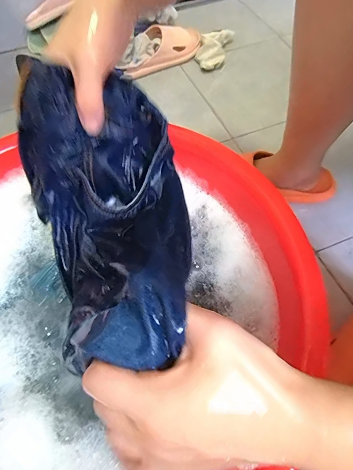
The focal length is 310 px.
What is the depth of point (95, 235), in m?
0.191
